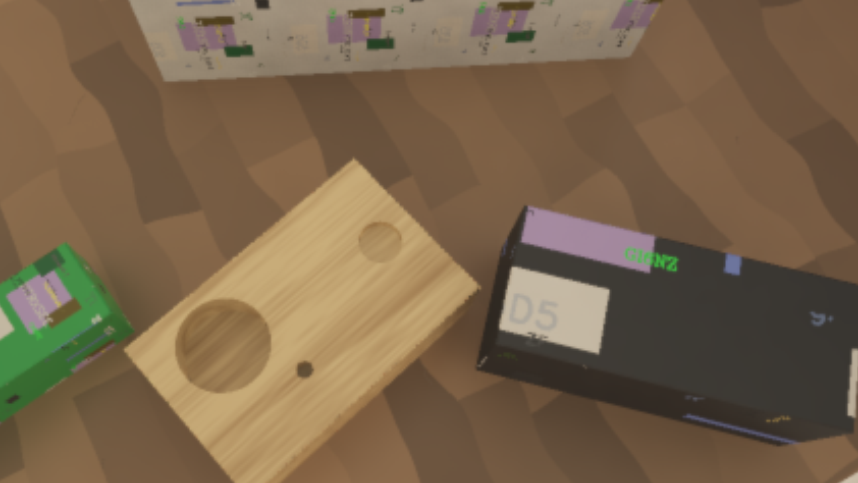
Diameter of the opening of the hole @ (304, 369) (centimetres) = 0.7
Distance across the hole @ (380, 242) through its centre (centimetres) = 1.8
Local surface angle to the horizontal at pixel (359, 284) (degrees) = 0
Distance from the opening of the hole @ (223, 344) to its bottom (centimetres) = 2.1
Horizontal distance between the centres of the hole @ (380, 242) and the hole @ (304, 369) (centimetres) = 6.0
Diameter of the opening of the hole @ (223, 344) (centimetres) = 3.8
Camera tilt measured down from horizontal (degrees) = 71
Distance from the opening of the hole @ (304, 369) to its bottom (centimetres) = 0.8
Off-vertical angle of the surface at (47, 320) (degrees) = 90
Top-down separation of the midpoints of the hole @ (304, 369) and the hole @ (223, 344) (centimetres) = 3.3
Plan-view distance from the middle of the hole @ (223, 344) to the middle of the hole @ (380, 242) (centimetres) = 7.5
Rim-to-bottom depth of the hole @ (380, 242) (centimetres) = 0.5
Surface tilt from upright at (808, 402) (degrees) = 90
